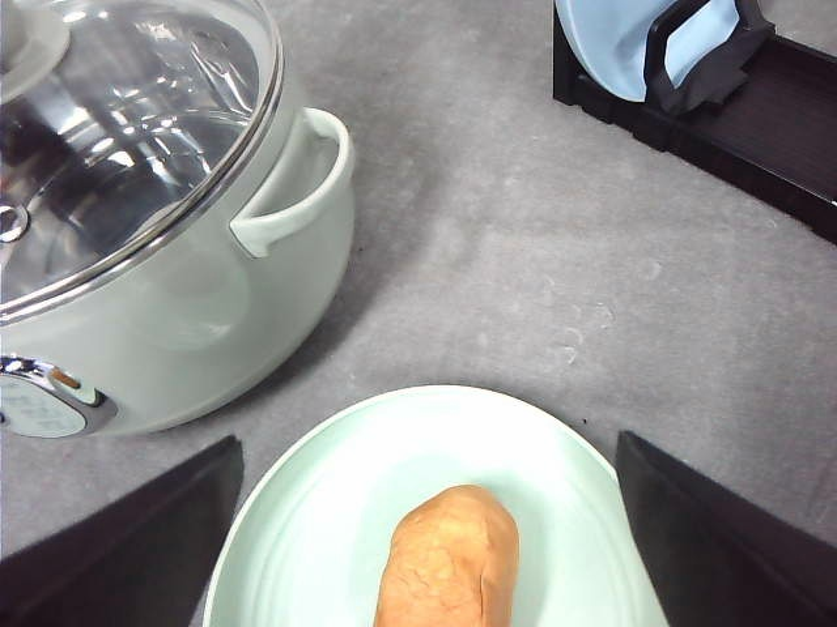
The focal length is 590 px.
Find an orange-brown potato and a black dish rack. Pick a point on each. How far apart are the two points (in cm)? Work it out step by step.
Orange-brown potato: pixel (446, 561), depth ≈ 22.6 cm
Black dish rack: pixel (784, 118), depth ≈ 37.7 cm
Offset across the image ≈ 30.9 cm
Depth offset = 37.7 − 22.6 = 15.1 cm
Total distance = √(offset across the image² + depth offset²) = √(30.9² + 15.1²) = 34.4 cm
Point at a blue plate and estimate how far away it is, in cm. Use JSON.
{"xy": [615, 47], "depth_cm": 36.9}
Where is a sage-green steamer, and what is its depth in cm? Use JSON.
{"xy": [196, 289], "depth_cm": 25.3}
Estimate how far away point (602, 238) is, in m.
0.36
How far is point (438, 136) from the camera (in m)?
0.43
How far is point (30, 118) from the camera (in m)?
0.36
